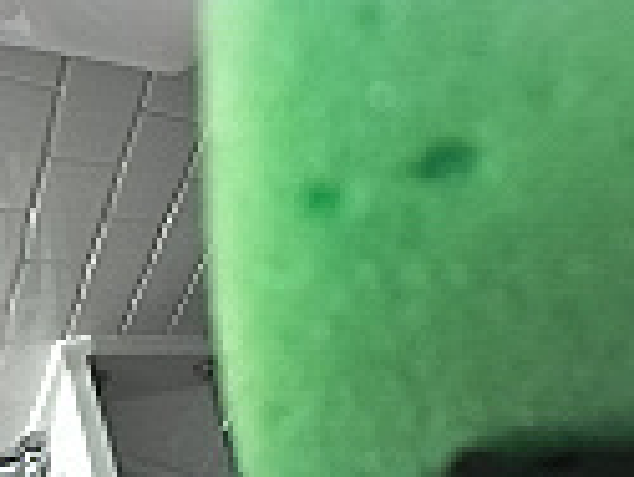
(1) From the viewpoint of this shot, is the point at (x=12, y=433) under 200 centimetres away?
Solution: yep
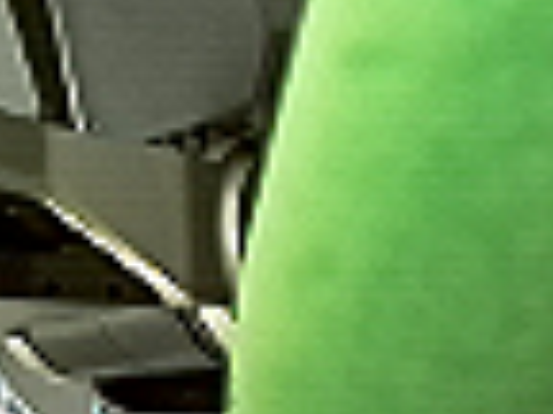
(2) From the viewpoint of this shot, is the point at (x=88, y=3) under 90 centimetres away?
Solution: yep
